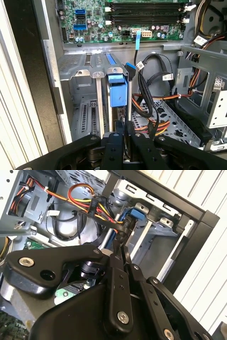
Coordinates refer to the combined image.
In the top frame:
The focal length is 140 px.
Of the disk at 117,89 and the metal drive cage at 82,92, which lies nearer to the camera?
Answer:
disk
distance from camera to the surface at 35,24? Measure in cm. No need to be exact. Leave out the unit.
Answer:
11
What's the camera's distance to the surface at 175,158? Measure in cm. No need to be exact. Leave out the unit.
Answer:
10
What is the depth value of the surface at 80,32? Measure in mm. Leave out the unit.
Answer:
260
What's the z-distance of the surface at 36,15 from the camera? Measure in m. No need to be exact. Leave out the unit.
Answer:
0.11
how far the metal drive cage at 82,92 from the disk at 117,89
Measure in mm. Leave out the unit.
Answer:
181
